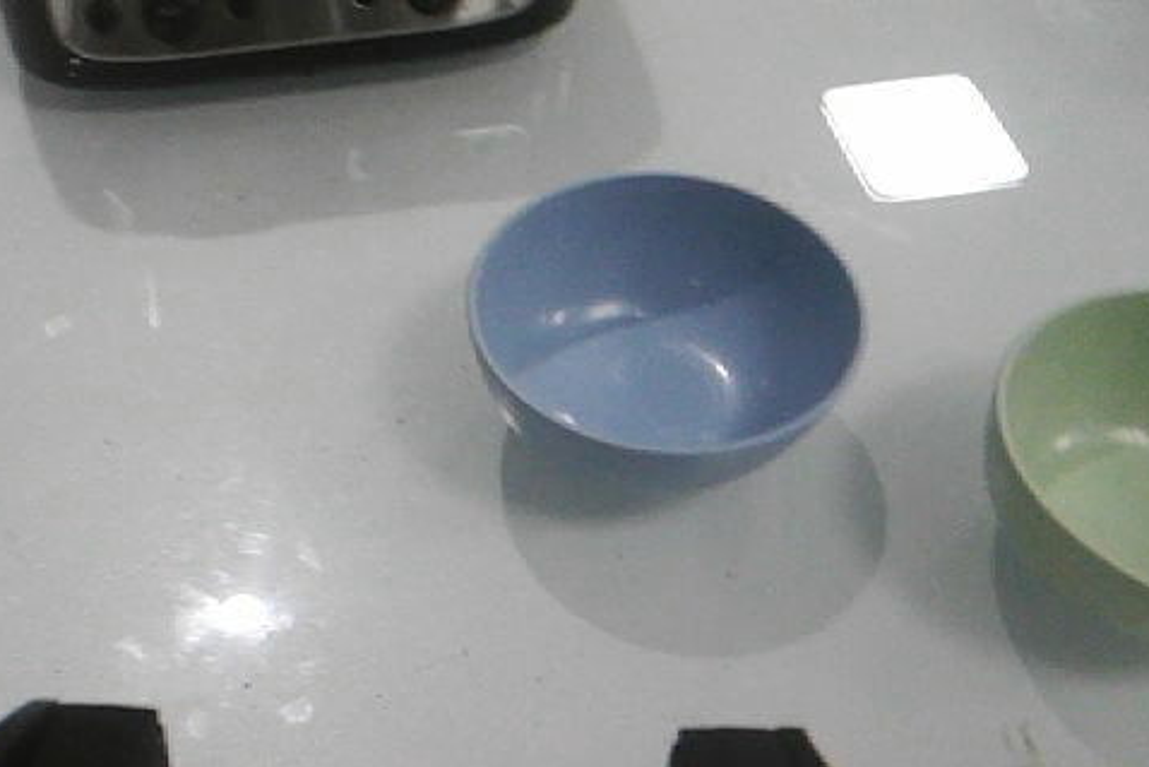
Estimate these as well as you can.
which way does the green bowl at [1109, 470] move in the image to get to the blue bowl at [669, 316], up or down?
up

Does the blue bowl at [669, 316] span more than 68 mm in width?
yes

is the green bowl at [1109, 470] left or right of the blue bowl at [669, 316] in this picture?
right

